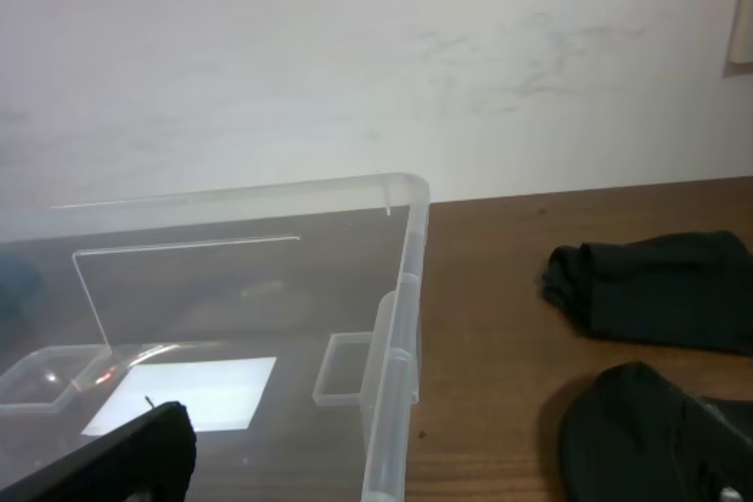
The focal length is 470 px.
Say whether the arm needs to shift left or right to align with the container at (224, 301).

Confirmed: left.

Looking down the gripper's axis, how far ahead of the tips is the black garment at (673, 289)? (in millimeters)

It's 244 millimeters.

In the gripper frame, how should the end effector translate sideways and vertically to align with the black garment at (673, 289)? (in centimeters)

The gripper should go 19.9 centimeters right and 10.0 centimeters down.

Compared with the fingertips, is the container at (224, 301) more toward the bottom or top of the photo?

The container at (224, 301) is nearer the top of the photo than the fingertips.

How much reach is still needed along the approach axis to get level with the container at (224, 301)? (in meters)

About 0.261 meters, forward only.

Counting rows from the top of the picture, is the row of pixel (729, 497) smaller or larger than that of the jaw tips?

The row number is larger for pixel (729, 497).

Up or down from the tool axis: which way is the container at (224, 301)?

For pointing at the container at (224, 301), the required vertical shift in the gripper's frame is down.

